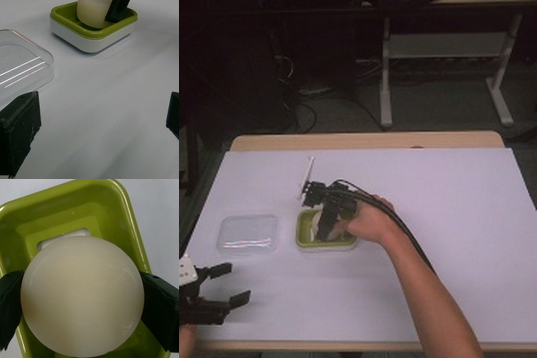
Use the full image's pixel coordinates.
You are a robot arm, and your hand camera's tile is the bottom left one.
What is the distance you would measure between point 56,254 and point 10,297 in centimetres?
2.9

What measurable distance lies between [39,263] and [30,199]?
48 mm

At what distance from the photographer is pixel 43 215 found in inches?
4.43

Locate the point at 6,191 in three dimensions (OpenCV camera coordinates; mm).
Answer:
(-72, -67, 130)

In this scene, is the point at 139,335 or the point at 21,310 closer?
the point at 21,310

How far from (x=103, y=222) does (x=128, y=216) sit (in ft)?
0.08

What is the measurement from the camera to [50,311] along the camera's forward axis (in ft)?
0.24

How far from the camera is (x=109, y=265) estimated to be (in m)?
0.08

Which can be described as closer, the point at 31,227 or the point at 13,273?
the point at 13,273

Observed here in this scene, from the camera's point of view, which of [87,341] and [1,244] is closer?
[87,341]

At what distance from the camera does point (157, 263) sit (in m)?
0.14

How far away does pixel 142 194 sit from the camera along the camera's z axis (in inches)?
5.64

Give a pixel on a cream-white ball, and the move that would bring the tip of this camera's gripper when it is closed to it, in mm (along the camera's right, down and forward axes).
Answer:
(83, 298), offset (7, 7, -38)

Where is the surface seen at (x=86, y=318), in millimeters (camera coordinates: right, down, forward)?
(-1, 23, 76)

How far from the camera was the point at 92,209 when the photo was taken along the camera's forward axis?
12.3 centimetres

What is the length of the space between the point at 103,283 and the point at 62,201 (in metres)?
0.06

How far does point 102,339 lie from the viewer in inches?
3.05

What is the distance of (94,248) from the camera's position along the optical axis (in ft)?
0.25
